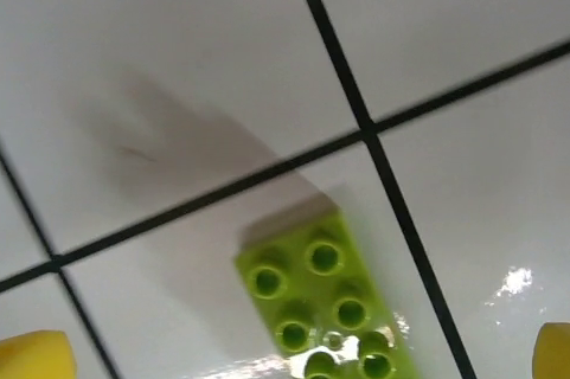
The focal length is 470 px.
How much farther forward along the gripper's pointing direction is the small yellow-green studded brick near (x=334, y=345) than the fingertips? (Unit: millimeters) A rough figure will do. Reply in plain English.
25 mm in the pointing direction.
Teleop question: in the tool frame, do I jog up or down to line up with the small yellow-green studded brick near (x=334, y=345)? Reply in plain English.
Move the gripper down.
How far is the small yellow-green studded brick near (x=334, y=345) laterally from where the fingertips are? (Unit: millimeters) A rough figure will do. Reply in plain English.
That's 10 mm to the right.
